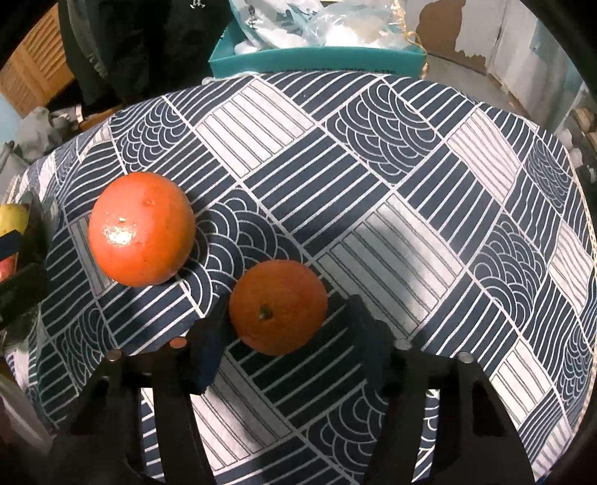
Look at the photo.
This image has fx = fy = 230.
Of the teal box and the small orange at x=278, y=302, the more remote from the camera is the teal box.
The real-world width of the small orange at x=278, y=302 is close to 0.045 m.
